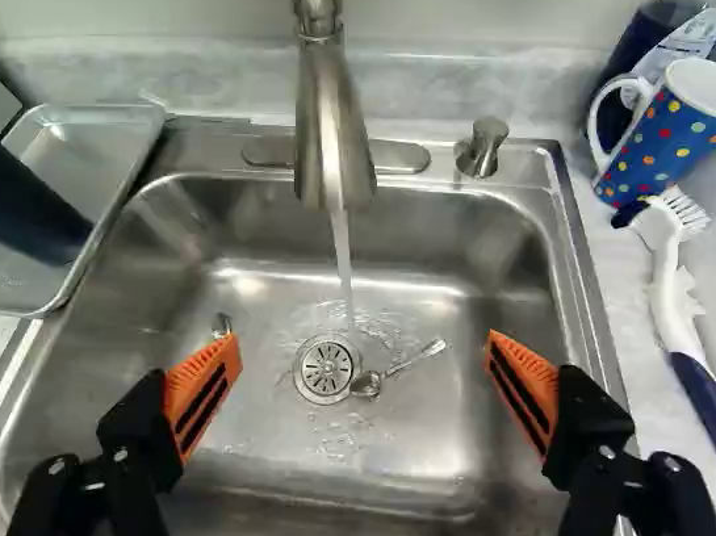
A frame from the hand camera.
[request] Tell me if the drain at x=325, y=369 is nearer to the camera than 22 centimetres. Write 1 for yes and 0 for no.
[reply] 0
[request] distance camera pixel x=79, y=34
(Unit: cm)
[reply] It's roughly 43.1 centimetres from the lens.
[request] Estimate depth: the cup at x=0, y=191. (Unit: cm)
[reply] 28.4 centimetres or so.
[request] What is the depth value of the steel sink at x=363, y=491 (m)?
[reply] It's about 0.421 metres away.
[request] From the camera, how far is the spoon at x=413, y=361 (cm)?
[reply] Somewhere near 51.1 centimetres.
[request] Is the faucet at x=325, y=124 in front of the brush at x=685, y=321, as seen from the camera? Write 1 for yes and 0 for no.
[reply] 1
